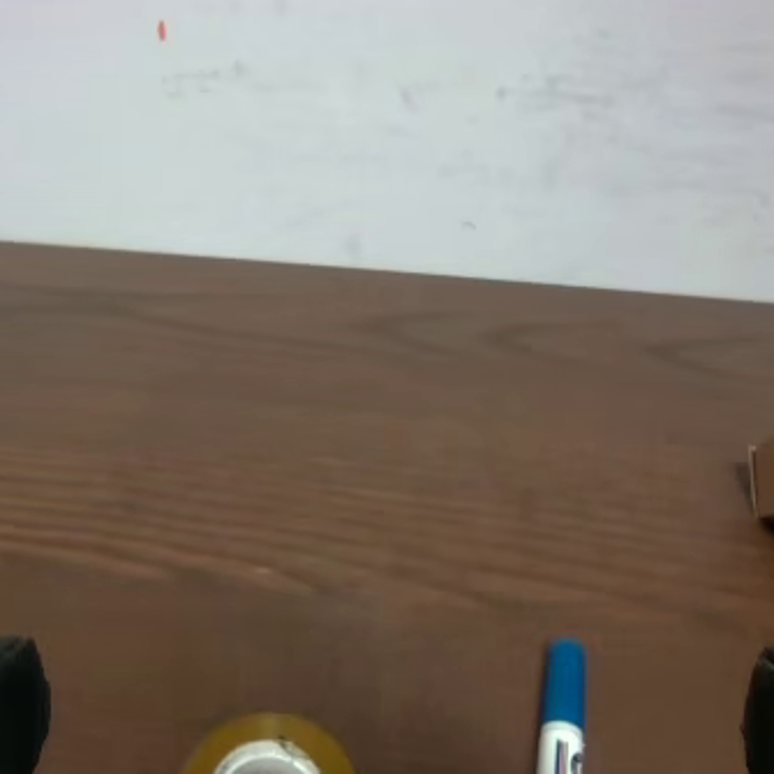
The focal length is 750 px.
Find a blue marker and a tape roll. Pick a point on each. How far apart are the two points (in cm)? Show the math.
Blue marker: pixel (560, 738), depth ≈ 24.9 cm
Tape roll: pixel (257, 747), depth ≈ 23.8 cm
Difference across the image ≈ 9.9 cm
Depth difference = 24.9 - 23.8 = 1.1 cm
Straight-line distance = √(difference across the image² + depth difference²) = √(9.9² + 1.1²) = 10.0 cm
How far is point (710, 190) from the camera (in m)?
0.54
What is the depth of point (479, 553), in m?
0.34
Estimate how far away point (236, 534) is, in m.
0.35
